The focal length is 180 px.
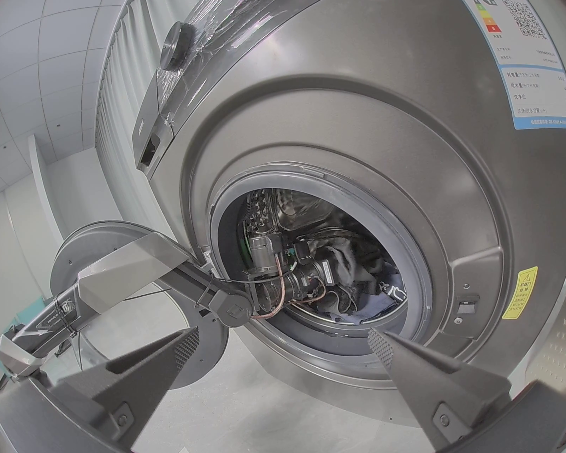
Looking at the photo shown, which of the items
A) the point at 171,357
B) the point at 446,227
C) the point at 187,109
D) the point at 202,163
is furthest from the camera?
the point at 202,163

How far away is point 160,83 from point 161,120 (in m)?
0.05

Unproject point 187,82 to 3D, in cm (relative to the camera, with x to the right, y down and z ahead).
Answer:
(-10.1, -15.7, 15.5)

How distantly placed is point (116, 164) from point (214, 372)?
3.07 m

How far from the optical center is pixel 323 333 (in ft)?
1.06

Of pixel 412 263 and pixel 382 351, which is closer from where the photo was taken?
pixel 382 351

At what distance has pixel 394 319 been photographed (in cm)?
22.6

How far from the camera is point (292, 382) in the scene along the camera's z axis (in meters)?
0.44

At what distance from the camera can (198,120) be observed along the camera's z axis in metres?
0.18

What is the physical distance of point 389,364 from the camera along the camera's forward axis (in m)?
0.07

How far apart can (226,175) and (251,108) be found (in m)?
0.09

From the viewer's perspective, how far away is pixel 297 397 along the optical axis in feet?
1.42

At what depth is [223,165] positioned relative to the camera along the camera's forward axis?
207 mm

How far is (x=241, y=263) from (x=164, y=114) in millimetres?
277

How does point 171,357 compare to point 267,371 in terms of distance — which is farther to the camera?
point 267,371

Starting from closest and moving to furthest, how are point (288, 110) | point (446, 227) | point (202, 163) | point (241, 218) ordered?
point (446, 227) < point (288, 110) < point (202, 163) < point (241, 218)

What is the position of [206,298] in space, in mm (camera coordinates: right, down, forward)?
(-111, 104, 241)

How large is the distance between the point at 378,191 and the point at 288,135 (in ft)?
0.28

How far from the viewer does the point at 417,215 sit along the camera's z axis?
11.6 cm

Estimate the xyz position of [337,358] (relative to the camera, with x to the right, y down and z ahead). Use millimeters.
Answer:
(92, 217, 255)

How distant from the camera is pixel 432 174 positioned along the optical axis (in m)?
0.10

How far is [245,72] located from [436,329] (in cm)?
29.3
